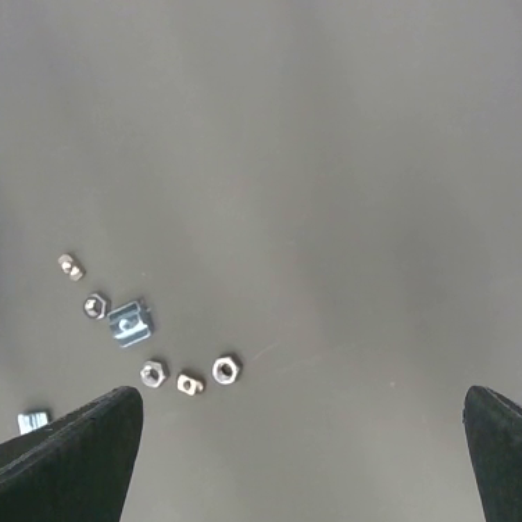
Prompt: Left or right: which way does the small nut at (226, 367) travel to reach the hex nut at (97, 306) in this shot?
a) right
b) left
Response: b

Prompt: Can you tell me whether moving the gripper 200 millimetres forward would leave its fingertips short of the hex nut at (97, 306)?
a) Yes
b) No
Response: b

